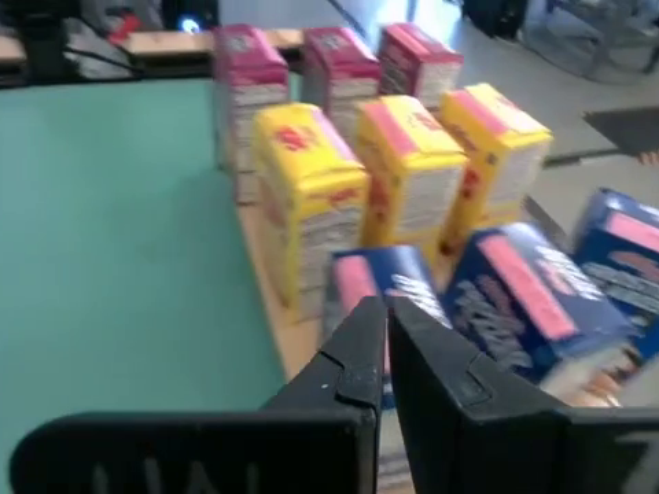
Q1. Next, the distance between the spot at (81, 242) and the spot at (629, 170).
A: 939.1cm B: 123.8cm C: 243.2cm D: 477.9cm
A1. C

Q2. How far is the spot at (378, 109) from where the picture was taken?
A: 48.9cm B: 16.0cm C: 28.0cm D: 9.2cm
A2. C

Q3. The spot at (100, 59) is less than 40cm from camera, true?
A: Yes B: No
A3. B

Q4. What's the 3D distance the spot at (153, 70) to the spot at (640, 265)?
A: 112.7cm B: 60.5cm
A4. B

Q5. Looking at this photo, what's the depth of the spot at (346, 271)?
A: 18.4cm B: 36.4cm
A5. A

Q6. distance camera the spot at (640, 265)
A: 21.6cm B: 11.7cm
A6. A

Q7. Estimate how far from the lens the spot at (153, 70) is.
A: 60.5cm B: 94.0cm
A7. A

Q8. How far back from the lens is the spot at (629, 170)?
A: 423.7cm B: 210.5cm C: 852.6cm D: 104.6cm
A8. B

